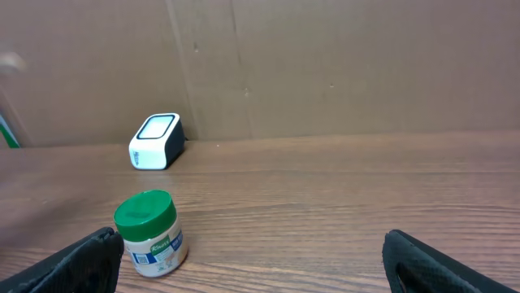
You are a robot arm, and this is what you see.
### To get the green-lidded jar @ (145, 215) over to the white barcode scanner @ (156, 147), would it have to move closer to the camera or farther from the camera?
farther

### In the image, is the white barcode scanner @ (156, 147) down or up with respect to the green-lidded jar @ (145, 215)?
up

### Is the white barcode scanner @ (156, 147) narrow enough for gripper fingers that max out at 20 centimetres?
yes

